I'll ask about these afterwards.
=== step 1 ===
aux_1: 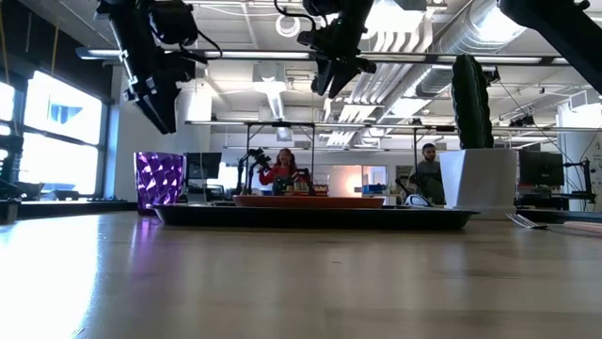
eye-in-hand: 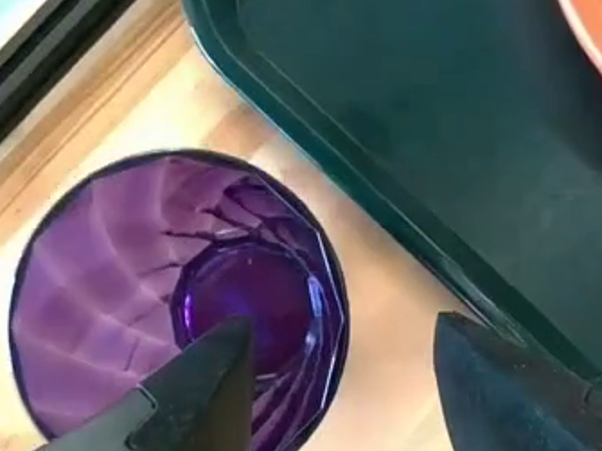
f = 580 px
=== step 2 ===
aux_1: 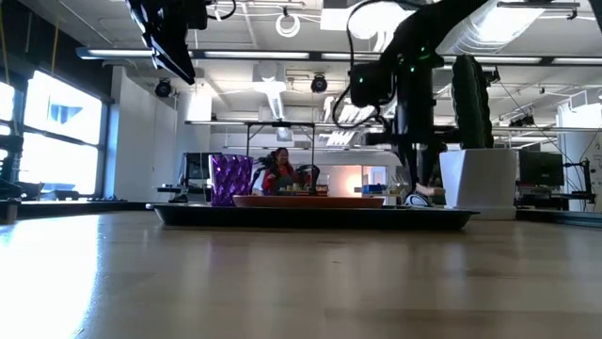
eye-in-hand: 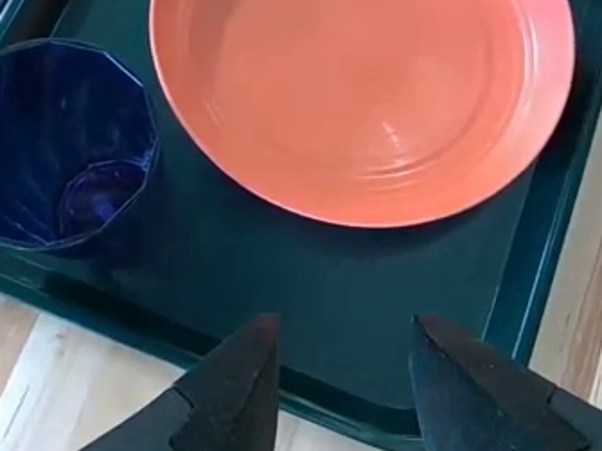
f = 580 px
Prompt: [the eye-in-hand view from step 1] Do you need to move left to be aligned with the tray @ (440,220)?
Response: No.

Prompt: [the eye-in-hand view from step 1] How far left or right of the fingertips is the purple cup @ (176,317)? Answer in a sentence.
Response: That's 0.042 metres to the left.

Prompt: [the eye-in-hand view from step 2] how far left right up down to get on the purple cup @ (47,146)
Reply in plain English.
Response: 0.136 metres to the left and 0.001 metres up in the gripper's frame.

